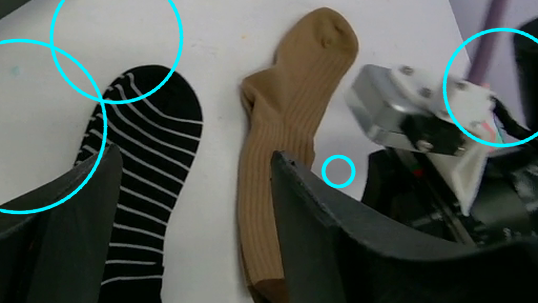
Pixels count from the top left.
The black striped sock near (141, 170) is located 14.5 cm from the end effector's fingertips.
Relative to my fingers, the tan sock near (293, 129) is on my right.
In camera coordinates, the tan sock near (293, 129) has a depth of 38.9 cm.
